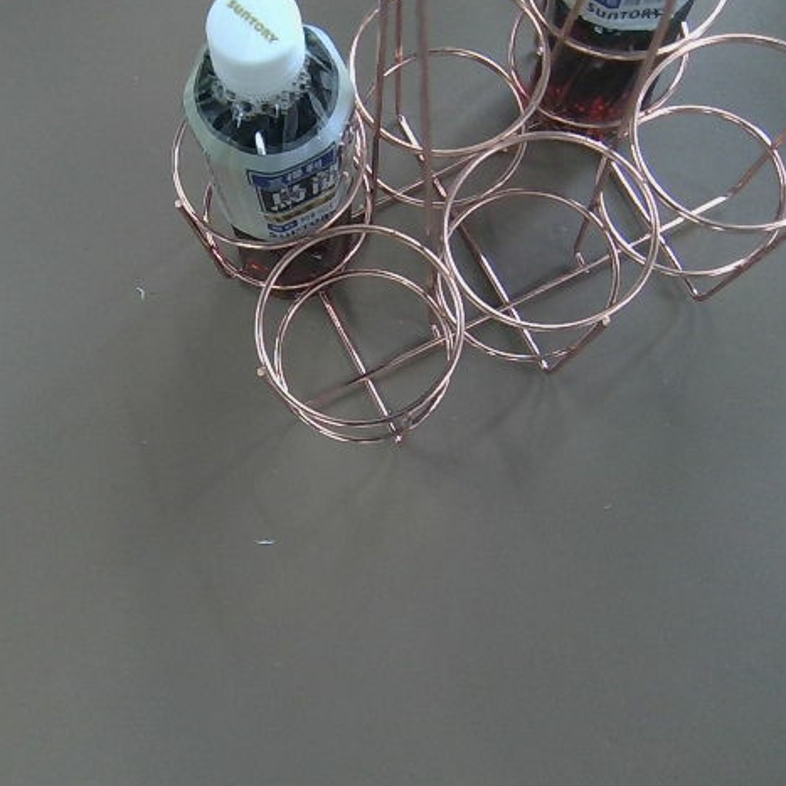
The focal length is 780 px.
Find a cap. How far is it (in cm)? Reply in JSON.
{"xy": [256, 44], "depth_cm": 23.8}
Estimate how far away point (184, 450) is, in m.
0.444
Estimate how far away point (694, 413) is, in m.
0.410
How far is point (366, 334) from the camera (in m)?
0.441
